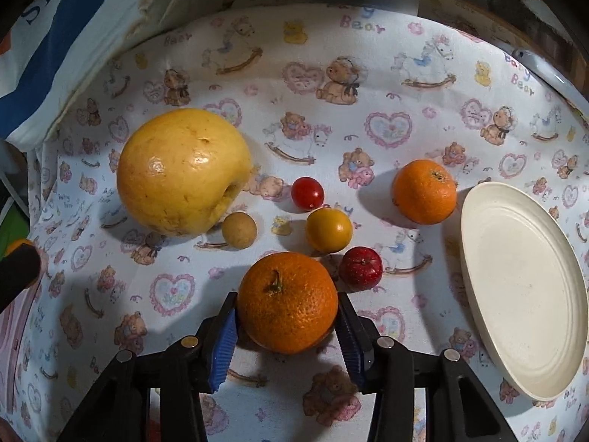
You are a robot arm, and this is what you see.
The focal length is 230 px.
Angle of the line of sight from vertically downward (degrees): 41
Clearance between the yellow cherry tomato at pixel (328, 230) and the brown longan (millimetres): 32
